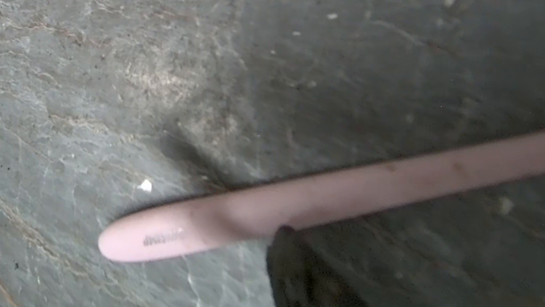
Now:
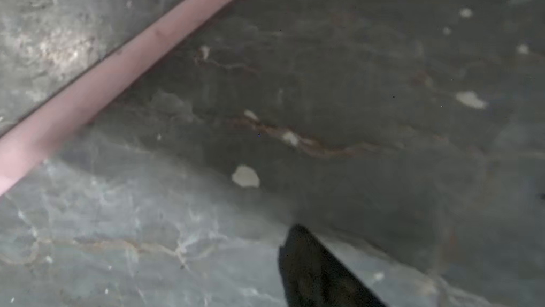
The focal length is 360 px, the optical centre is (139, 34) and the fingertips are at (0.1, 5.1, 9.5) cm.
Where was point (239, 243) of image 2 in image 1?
out of view
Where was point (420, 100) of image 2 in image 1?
out of view
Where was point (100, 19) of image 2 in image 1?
[365, 121]
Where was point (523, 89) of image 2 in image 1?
out of view
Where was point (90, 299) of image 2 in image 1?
out of view
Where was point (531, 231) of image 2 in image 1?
out of view
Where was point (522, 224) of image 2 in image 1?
out of view
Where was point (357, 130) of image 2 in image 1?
out of view
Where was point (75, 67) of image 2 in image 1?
[314, 159]
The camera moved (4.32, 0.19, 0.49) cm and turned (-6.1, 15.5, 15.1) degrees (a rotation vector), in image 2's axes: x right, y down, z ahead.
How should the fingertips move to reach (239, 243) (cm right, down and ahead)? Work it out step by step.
Same point in image 1: out of view, so can't triangulate
Depth ~ 11.0 cm
Right of the camera ~ 3.1 cm
Down from the camera ~ 5.9 cm
From the fingertips = (right, down, depth) - fingertips = (3.1, 5.9, 11.0) - (0.1, 5.1, 9.5) = (3.0, 0.8, 1.5) cm
Between the fingers? maybe
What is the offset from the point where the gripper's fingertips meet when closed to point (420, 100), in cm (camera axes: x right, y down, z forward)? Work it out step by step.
Same point in image 1: out of view, so can't triangulate
Depth ~ 8.6 cm
Right of the camera = (x - centre x) * depth / focal length = (420 - 139) * 8.6 / 360 = 6.7 cm
Down from the camera = (y - centre y) * depth / focal length = (100 - 34) * 8.6 / 360 = 1.6 cm
From the fingertips = (right, down, depth) - fingertips = (6.7, 1.6, 8.6) - (0.1, 5.1, 9.5) = (6.6, -3.5, -0.9) cm
Between the fingers? no
